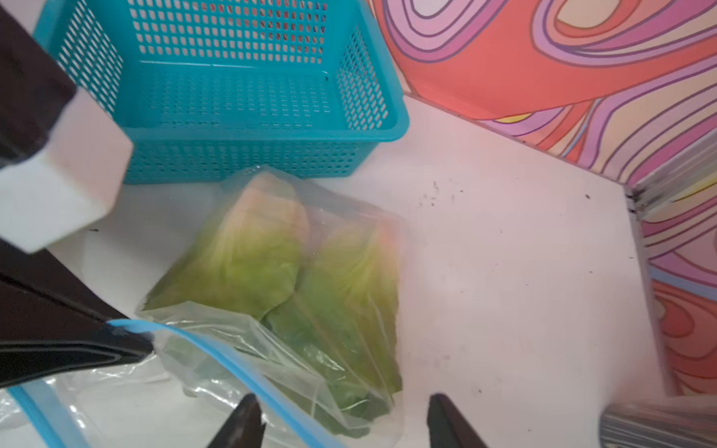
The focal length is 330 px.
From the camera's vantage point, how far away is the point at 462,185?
481 millimetres

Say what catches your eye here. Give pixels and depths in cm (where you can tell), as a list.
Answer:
- table (502,261): 43.1 cm
- zip-top bag (244,354)

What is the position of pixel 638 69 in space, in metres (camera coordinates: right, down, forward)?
(0.384, -0.197, 0.473)

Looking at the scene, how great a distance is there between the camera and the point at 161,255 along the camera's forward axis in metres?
0.33

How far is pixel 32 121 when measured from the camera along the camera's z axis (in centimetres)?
7.3

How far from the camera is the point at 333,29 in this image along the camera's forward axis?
487 mm

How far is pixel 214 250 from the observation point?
0.26 metres

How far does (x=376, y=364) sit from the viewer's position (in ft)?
0.81

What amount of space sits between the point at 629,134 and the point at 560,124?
0.10 m

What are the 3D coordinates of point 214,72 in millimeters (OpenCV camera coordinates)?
(-211, -206, 476)

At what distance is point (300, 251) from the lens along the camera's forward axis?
27.5 cm

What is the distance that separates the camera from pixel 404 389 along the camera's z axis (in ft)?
1.07

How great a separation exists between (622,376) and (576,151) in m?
0.34

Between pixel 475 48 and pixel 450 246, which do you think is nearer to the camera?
pixel 450 246

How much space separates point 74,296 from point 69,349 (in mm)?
24

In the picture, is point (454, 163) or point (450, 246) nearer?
point (450, 246)

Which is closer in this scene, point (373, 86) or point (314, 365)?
point (314, 365)

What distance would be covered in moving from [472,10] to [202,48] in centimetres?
38.7
